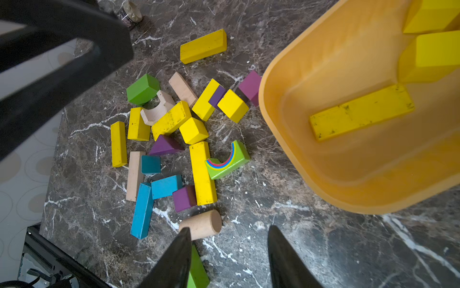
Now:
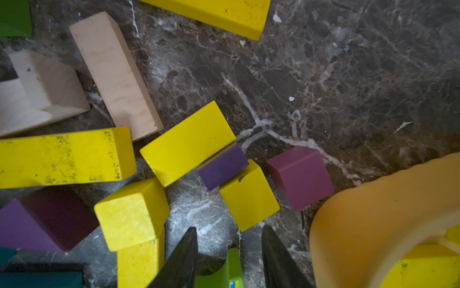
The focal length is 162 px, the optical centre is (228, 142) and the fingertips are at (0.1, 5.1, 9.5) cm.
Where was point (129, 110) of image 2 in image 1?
[186, 96]
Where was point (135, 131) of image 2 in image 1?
[189, 102]
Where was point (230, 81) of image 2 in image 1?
[220, 70]
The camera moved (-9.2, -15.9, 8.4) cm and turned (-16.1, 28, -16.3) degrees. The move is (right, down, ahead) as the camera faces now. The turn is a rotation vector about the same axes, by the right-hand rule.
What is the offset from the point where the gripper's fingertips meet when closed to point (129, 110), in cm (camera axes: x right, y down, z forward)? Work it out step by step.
Match in image 1: (186, 96)
Lens distortion: small
Without the rotation = (186, 96) rotated by (16.1, -28, 16.3) degrees = (95, -15)
Disparity in y = -15 − 110 = -125 px
Pixels from centre = -15 − 142 = -157 px
Depth = (focal length × move down − pixels from centre × move ahead) ÷ disparity = (162 × (-15.9) − (-157) × 8.4) ÷ (-125) = (-2575.8 − (-1318.8)) ÷ (-125) = -1257 ÷ (-125) = 10.1 cm
Right of the camera = (x − centre x) × depth ÷ focal length = (129 − 228) × 10.1 ÷ 162 = -6.2 cm
Down from the camera = (y − centre y) × depth ÷ focal length = (110 − 142) × 10.1 ÷ 162 = -2.0 cm
From the fingertips = (right, down, depth) − fingertips = (-6.2, -2.0, 10.1) − (0.1, 5.1, 9.5) = (-6.3, -7.1, 0.6) cm
Between the fingers? no
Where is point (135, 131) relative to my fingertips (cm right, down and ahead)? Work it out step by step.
Match in image 1: (189, 102)
Lens distortion: small
Without the rotation = (189, 102) rotated by (16.1, -28, 16.3) degrees = (99, -3)
Disparity in y = -3 − 131 = -134 px
Pixels from centre = -3 − 142 = -145 px
Depth = (focal length × move down − pixels from centre × move ahead) ÷ disparity = (162 × (-15.9) − (-145) × 8.4) ÷ (-134) = (-2575.8 − (-1218)) ÷ (-134) = -1357.8 ÷ (-134) = 10.1 cm
Right of the camera = (x − centre x) × depth ÷ focal length = (135 − 228) × 10.1 ÷ 162 = -5.8 cm
Down from the camera = (y − centre y) × depth ÷ focal length = (131 − 142) × 10.1 ÷ 162 = -0.7 cm
From the fingertips = (right, down, depth) − fingertips = (-5.8, -0.7, 10.1) − (0.1, 5.1, 9.5) = (-5.9, -5.8, 0.6) cm
Between the fingers? no
